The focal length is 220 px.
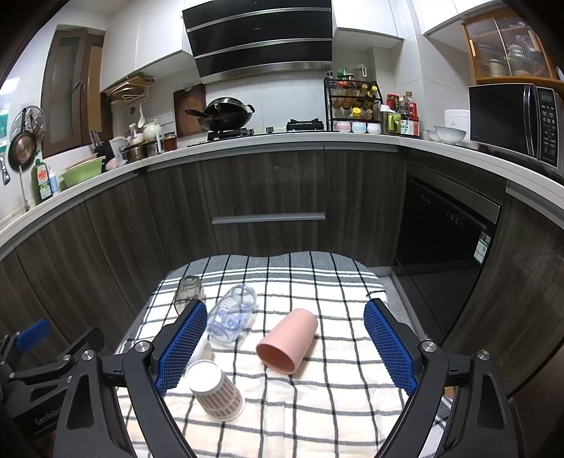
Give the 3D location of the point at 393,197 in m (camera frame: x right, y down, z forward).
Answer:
(0.547, -0.228, 0.988)

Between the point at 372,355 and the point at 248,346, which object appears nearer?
the point at 372,355

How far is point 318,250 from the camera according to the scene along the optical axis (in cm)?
116.4

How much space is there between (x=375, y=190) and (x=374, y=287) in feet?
2.155

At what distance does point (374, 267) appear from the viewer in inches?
46.98

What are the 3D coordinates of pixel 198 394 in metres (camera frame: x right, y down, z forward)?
(-0.110, 0.193, 0.208)

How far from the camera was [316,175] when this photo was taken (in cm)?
97.6

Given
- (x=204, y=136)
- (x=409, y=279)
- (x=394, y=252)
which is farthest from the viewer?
(x=204, y=136)

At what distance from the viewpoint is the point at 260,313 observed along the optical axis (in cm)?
45.3

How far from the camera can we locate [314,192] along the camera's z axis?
3.340 feet

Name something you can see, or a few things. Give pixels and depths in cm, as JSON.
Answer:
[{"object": "pink cup", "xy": [287, 341], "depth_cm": 30.5}, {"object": "cloth", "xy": [317, 404], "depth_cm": 26.0}, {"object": "dishwasher", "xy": [448, 246], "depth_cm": 60.2}]

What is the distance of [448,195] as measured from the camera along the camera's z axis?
0.579 metres

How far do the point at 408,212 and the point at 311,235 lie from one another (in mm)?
516

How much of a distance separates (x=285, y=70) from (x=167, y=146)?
1.001m

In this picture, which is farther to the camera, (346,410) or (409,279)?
(409,279)

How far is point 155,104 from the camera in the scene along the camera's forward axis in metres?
1.240

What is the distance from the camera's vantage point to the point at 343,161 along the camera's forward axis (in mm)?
934

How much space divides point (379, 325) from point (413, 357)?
27mm
